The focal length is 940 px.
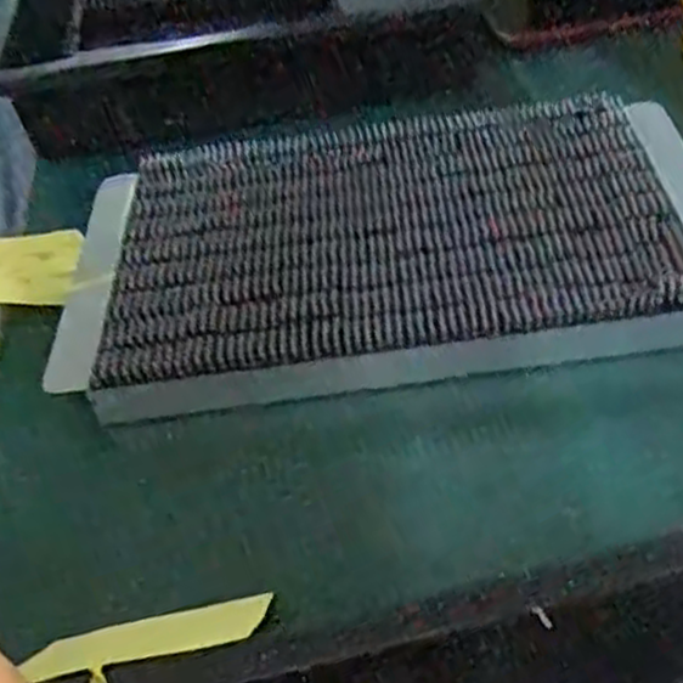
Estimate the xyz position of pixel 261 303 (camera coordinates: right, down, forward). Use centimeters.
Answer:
(-4.2, -2.0, 51.4)

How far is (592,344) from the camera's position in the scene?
0.49 metres

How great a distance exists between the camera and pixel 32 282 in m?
0.60

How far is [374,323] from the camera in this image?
50.8 cm

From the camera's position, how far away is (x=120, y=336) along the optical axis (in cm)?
50.9

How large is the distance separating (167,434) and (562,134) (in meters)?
0.32

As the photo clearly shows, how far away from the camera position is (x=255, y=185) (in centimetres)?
61.2

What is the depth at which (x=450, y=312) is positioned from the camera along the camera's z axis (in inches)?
19.63

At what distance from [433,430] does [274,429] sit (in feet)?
0.29

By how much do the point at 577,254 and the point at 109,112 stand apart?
455 millimetres

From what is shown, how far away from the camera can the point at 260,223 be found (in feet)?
1.91

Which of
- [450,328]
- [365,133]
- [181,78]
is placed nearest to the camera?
[450,328]

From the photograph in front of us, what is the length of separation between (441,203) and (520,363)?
0.14 m

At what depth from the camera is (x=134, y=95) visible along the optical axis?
2.550 ft

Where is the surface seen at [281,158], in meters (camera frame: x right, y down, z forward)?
(-0.039, -0.121, 0.635)

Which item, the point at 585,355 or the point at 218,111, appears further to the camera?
the point at 218,111

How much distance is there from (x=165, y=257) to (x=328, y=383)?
0.14 meters

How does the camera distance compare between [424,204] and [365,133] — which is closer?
[424,204]

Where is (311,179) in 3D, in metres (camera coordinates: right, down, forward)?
(-0.018, -0.104, 0.612)

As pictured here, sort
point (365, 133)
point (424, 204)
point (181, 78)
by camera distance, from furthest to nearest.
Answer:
point (181, 78)
point (365, 133)
point (424, 204)

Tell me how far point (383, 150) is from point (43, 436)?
27.8cm

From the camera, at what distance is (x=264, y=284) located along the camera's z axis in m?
0.53

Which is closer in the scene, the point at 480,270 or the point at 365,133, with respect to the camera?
the point at 480,270
